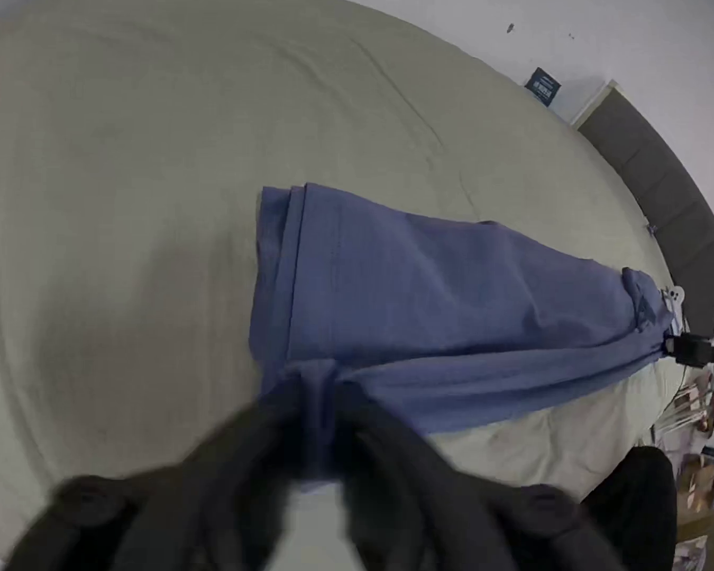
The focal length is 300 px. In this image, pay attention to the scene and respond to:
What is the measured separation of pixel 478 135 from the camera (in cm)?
34.6

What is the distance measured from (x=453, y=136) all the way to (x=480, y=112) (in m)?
0.17

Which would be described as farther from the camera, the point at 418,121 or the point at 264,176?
the point at 418,121

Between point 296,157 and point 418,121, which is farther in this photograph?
point 418,121

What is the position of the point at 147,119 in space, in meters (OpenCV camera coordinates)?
(-0.148, -0.118, 0.155)

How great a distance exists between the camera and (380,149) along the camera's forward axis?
237 millimetres

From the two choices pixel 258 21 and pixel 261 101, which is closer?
pixel 261 101

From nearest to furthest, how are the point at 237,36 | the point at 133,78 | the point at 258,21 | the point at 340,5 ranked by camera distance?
the point at 133,78
the point at 237,36
the point at 258,21
the point at 340,5

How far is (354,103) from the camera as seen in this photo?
0.26 m

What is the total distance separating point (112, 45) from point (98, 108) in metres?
0.14

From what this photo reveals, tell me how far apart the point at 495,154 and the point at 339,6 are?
58.7 centimetres

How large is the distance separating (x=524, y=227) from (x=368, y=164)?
0.601 ft

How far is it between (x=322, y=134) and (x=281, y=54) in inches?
5.92

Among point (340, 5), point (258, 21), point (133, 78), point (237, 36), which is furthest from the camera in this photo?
point (340, 5)

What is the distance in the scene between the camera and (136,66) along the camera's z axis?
169 mm

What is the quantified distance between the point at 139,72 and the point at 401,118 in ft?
0.86

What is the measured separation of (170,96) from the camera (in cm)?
17.1

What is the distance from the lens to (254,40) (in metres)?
0.25

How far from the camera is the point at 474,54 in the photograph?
84.9 centimetres

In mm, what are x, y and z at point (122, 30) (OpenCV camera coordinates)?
(-265, -296, 184)

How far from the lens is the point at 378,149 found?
0.772 ft

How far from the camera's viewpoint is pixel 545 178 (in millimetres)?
397

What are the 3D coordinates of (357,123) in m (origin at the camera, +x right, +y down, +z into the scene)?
(0.003, -0.143, 0.241)
